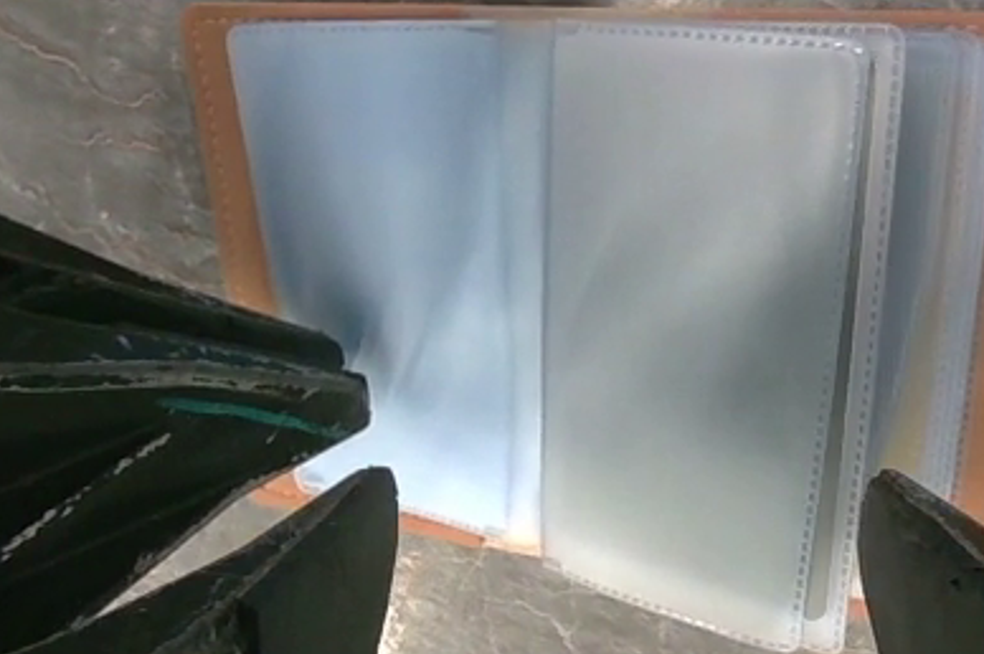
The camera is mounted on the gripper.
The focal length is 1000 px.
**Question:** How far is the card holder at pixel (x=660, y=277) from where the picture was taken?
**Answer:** ~16cm.

